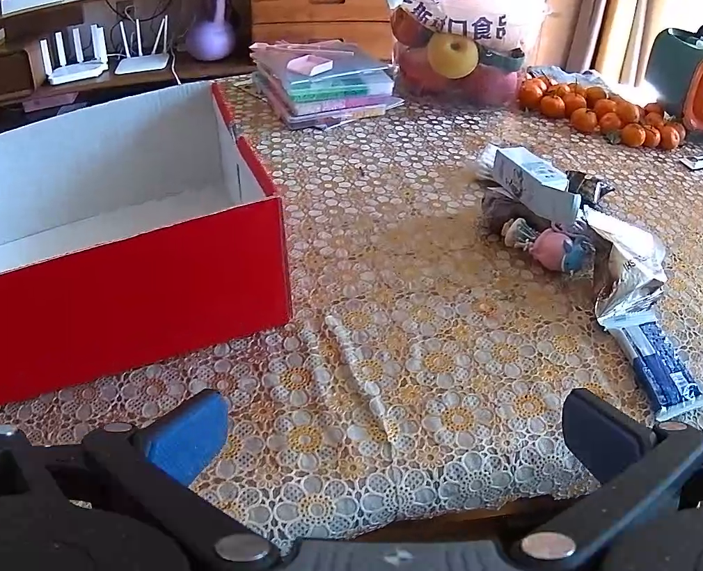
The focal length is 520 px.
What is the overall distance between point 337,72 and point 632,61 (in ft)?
4.602

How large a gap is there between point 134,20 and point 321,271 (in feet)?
6.017

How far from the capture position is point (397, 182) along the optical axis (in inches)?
20.41

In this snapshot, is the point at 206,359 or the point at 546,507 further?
the point at 206,359

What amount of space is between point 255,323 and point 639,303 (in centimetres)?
29.6

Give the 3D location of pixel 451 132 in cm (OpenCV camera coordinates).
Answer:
(12.0, -18.5, 60.7)

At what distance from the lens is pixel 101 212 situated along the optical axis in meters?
0.463

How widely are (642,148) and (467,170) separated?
288mm

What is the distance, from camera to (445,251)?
43.8 cm

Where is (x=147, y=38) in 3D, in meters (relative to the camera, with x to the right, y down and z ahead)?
(-0.808, -0.937, 1.746)

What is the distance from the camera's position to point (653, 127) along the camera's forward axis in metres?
0.614

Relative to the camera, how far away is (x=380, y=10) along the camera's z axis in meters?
1.589

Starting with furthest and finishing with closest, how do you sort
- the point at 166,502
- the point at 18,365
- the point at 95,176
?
1. the point at 95,176
2. the point at 18,365
3. the point at 166,502

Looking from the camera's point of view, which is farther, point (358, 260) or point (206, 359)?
point (358, 260)

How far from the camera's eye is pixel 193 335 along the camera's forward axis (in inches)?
13.32

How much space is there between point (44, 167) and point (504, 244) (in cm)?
42.6

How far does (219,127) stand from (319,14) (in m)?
1.369

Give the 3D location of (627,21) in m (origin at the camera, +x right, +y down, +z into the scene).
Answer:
(0.899, -0.875, 1.391)

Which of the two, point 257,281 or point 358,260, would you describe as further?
point 358,260

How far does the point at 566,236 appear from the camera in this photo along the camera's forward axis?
40.4 centimetres

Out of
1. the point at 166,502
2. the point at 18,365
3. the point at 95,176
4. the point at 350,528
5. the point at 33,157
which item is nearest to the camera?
the point at 166,502

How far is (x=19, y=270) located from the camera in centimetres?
24.6

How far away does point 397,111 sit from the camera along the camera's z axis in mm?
652
